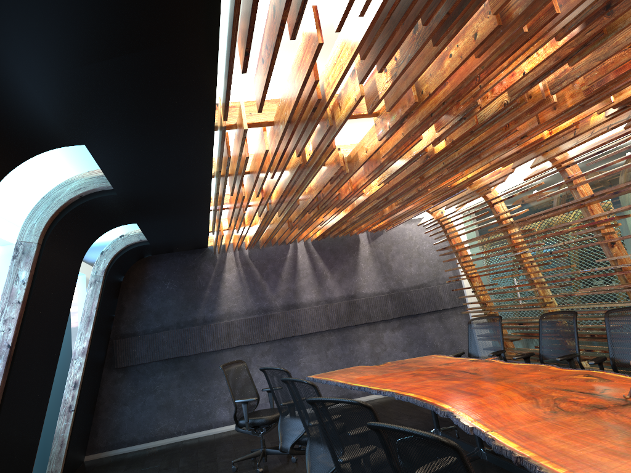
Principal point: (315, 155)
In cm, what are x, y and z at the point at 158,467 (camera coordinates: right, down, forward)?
(-214, 423, 734)

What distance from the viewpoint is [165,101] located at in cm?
323

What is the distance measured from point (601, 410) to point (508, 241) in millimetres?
4194

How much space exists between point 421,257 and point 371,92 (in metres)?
7.60

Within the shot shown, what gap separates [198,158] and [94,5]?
7.52 feet

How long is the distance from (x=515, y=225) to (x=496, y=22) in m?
4.79

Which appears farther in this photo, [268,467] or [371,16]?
[268,467]

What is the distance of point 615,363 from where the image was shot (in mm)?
5274

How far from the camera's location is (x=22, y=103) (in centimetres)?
293

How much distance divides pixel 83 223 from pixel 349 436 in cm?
367

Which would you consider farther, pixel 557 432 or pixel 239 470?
pixel 239 470

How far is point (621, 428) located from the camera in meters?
2.98

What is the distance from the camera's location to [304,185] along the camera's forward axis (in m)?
5.53

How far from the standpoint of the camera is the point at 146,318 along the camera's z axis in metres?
9.27

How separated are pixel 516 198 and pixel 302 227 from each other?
3.63 m

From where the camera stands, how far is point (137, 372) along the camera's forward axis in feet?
29.5

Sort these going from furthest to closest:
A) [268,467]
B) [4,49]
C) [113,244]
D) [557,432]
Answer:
[113,244], [268,467], [557,432], [4,49]

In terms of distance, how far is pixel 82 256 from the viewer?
6.23 meters

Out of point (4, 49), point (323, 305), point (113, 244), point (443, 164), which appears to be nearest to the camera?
point (4, 49)

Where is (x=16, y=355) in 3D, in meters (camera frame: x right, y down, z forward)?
(-2.51, 1.68, 4.54)

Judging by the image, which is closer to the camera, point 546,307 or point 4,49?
point 4,49

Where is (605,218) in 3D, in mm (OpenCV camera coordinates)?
(3165, 686, 5900)

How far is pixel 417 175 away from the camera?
5.87 meters
